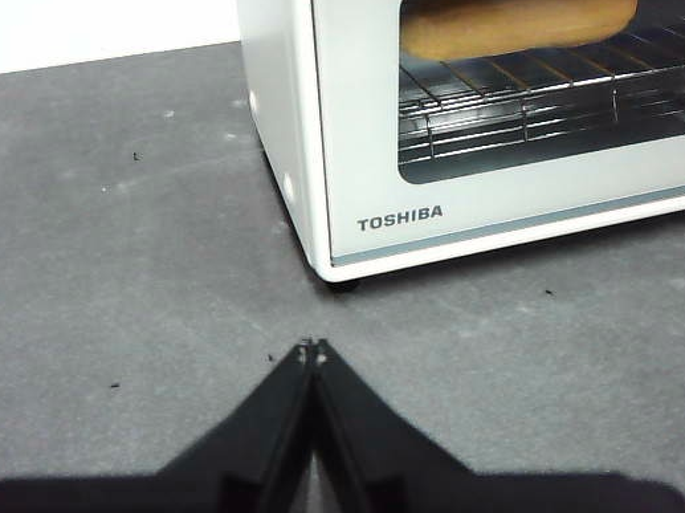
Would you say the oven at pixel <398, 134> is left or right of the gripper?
Hmm, right.
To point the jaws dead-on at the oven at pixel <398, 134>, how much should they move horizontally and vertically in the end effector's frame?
You'd move 3.6 centimetres to the right and 2.3 centimetres up.
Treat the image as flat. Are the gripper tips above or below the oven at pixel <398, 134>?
The gripper tips appear below the oven at pixel <398, 134> in the image.
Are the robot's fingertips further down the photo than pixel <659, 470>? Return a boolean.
False.
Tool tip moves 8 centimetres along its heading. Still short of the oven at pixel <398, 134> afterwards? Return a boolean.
True
